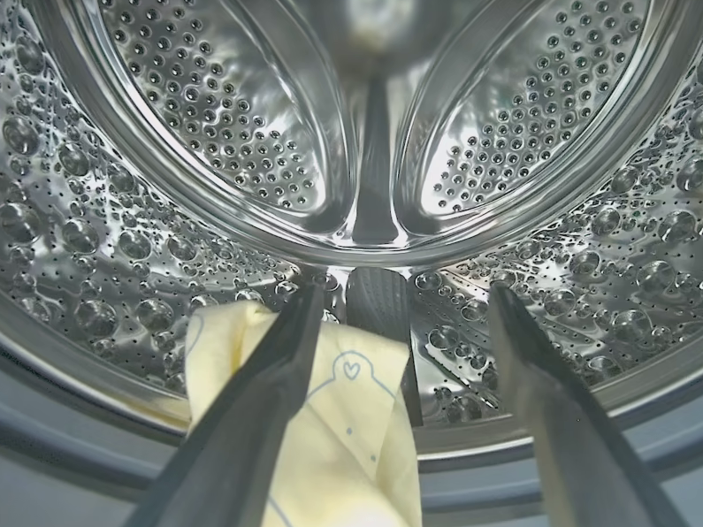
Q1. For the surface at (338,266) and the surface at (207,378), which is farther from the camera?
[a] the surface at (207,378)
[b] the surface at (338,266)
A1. b

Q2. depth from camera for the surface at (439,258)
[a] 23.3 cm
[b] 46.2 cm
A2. b

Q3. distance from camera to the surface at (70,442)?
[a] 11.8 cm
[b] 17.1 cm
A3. b

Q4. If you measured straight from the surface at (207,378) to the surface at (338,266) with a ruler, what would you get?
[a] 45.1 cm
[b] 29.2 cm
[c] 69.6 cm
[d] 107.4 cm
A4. b

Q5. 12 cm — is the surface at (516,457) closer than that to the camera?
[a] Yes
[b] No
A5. b

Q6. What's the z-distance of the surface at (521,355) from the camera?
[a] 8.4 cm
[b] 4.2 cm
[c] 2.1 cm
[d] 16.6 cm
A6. a

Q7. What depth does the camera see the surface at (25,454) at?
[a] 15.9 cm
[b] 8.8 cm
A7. a

